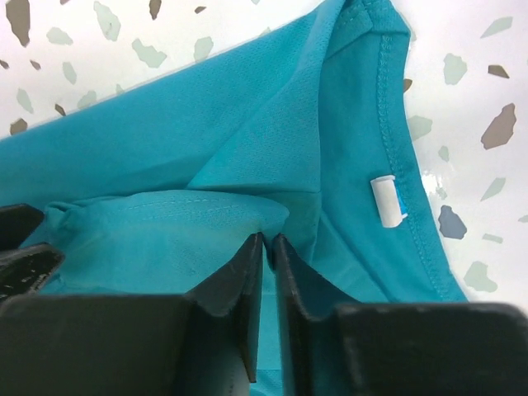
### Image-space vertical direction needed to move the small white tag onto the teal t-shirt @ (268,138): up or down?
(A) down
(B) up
B

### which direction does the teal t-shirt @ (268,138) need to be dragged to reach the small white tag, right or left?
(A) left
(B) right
B

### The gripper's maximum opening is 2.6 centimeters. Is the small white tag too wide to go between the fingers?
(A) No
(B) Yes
A

